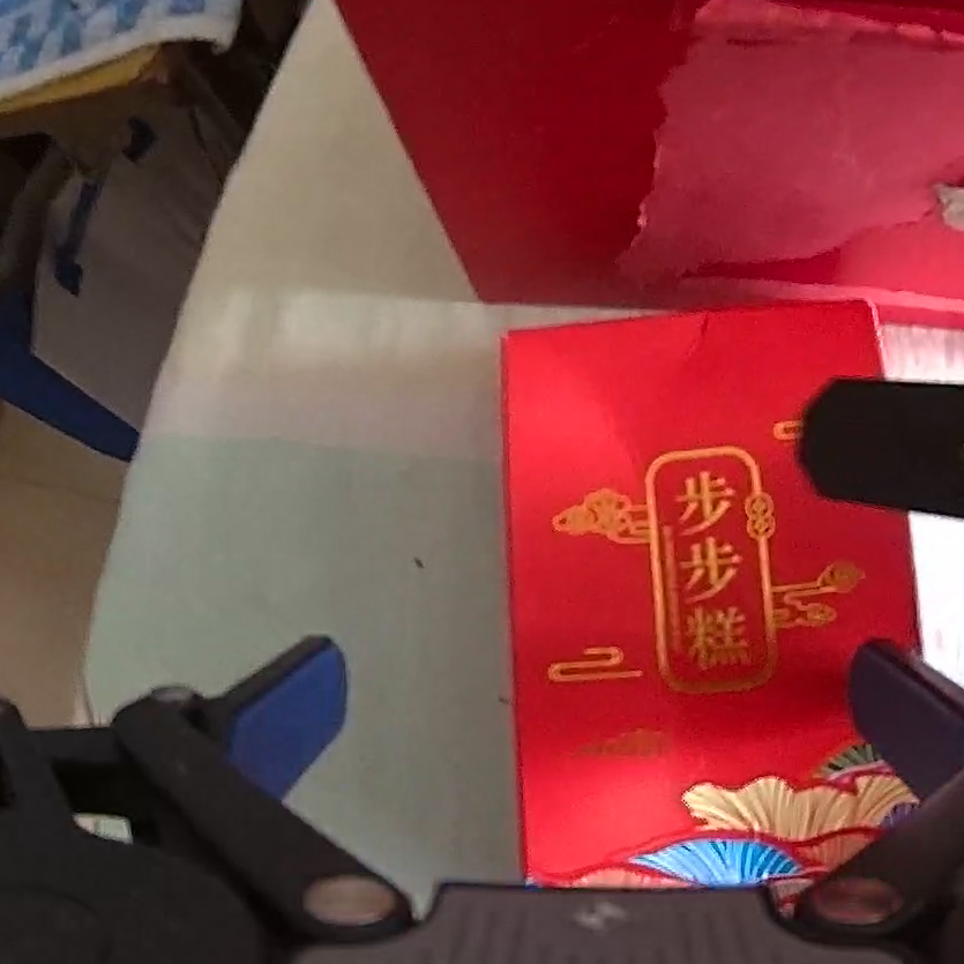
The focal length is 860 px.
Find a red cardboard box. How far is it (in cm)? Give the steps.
Pixel: (692, 603)
Edges: (512, 606), (912, 589)
Size in pixels = √((912 − 512)² + (606 − 589)²) = 400 px
True size ≈ 7.8 cm
Depth = focal length × true size / size in pixels = 860 × 7.8 / 400 = 16.8 cm
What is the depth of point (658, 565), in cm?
16.3
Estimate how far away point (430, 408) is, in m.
0.217
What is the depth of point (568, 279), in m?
0.212
